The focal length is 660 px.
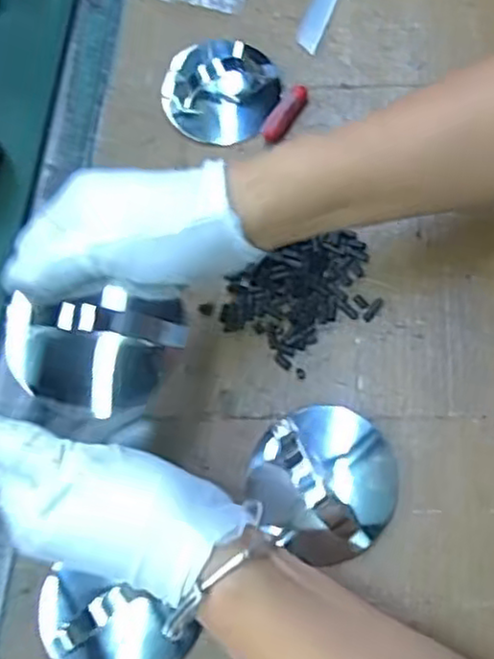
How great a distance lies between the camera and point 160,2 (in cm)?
52.0

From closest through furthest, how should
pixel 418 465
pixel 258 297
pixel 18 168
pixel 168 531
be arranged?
pixel 168 531 < pixel 418 465 < pixel 258 297 < pixel 18 168

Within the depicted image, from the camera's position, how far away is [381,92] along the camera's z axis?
0.465 meters

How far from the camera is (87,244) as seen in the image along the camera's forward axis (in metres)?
0.329

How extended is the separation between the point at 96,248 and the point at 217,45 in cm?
25.1

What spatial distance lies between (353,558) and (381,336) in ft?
0.425

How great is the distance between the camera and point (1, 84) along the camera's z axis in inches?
20.85

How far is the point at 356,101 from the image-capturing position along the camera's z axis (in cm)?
46.7

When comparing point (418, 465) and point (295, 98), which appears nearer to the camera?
point (418, 465)

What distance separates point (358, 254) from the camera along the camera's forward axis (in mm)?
429

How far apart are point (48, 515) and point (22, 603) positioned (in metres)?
0.116

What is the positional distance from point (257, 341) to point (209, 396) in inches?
1.73

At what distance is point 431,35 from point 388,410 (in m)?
0.288

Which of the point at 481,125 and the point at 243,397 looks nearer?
the point at 481,125

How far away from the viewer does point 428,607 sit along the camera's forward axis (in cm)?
36.4

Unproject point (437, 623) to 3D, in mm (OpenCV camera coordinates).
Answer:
(105, 158, 362)

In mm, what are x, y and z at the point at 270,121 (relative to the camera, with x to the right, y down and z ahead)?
(18, -149, 466)

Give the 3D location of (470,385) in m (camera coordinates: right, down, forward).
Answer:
(0.137, 0.034, 0.394)

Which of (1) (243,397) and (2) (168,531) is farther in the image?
(1) (243,397)

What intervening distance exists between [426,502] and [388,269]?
146 millimetres

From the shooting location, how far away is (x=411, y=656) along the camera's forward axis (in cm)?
30.6

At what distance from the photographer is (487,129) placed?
1.068ft

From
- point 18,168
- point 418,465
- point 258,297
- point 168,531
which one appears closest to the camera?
point 168,531
